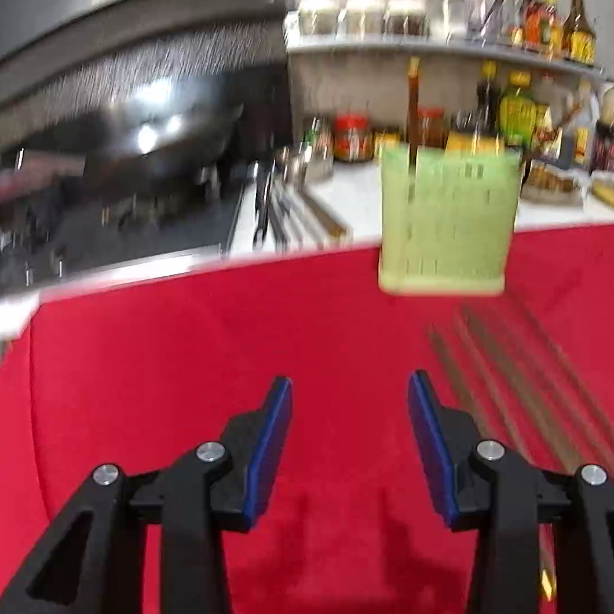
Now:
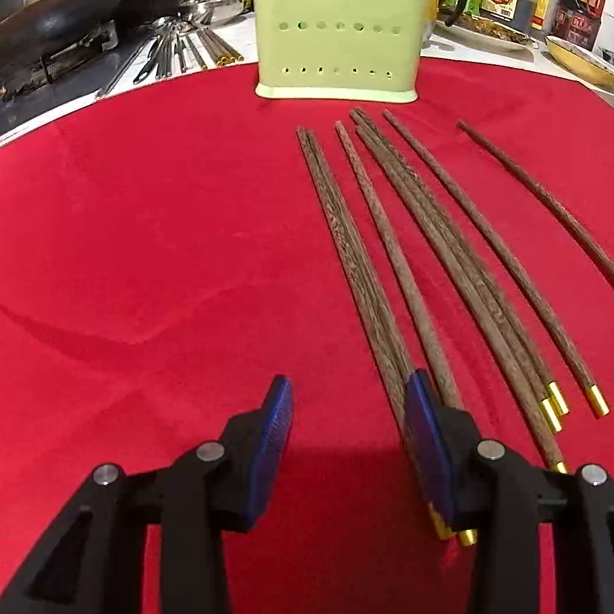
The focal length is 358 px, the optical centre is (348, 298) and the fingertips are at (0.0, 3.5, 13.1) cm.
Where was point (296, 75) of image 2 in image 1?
[416, 275]
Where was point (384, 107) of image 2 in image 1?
[485, 301]
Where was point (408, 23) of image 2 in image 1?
[502, 228]
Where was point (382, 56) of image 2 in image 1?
[481, 253]
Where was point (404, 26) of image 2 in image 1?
[499, 230]
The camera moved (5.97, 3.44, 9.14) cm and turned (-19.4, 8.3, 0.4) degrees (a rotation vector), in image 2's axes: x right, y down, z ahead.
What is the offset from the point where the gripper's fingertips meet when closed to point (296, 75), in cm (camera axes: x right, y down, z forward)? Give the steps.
Match in image 1: (416, 275)
Lens distortion: too large to triangulate
Estimated depth ≈ 25.0 cm
Right of the camera ≈ -4.2 cm
Down from the camera ≈ -18.3 cm
Offset = (right, down, depth) - fingertips = (-4.2, -18.3, 25.0) - (0.0, 3.5, 13.1) = (-4.2, -21.8, 11.9) cm
Between the fingers? no
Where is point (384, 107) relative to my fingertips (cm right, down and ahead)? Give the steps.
Match in image 1: (485, 301)
Lens distortion: too large to triangulate
Estimated depth ≈ 26.3 cm
Right of the camera ≈ 2.9 cm
Down from the camera ≈ -15.7 cm
Offset = (right, down, depth) - fingertips = (2.9, -15.7, 26.3) - (0.0, 3.5, 13.1) = (2.9, -19.2, 13.2) cm
Between the fingers? no
